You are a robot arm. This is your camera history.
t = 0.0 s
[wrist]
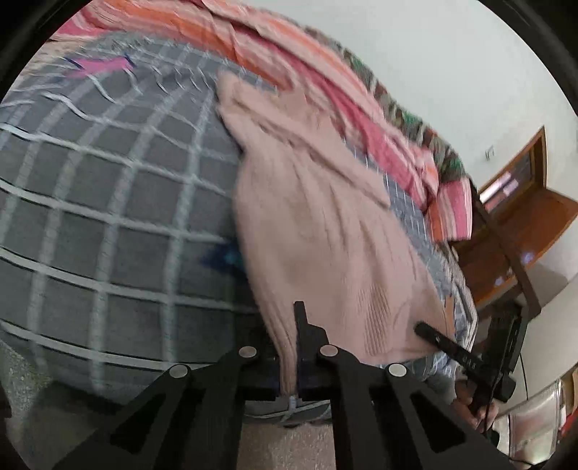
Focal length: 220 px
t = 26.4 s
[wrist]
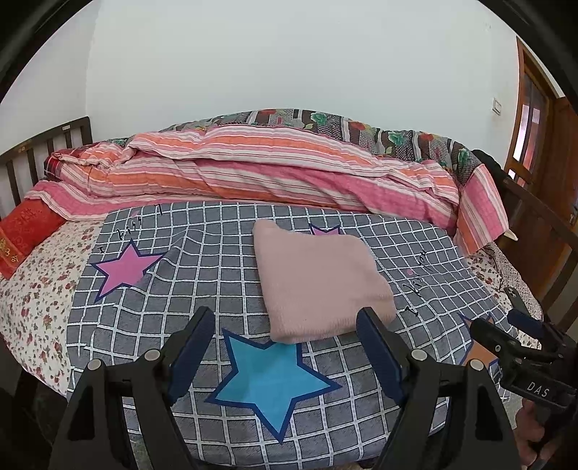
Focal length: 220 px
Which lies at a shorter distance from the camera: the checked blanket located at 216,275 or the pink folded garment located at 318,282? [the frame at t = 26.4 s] The pink folded garment, it seems.
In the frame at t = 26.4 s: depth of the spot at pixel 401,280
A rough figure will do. It's roughly 42 centimeters from the lens.
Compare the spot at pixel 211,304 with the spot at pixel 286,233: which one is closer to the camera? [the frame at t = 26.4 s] The spot at pixel 211,304 is in front.
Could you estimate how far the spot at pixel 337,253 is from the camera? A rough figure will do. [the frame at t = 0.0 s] Maybe 18 centimeters.
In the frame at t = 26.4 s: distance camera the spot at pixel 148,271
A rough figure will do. Its depth is about 34 centimeters.
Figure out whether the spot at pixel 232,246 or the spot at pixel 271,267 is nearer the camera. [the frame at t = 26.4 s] Closer: the spot at pixel 271,267
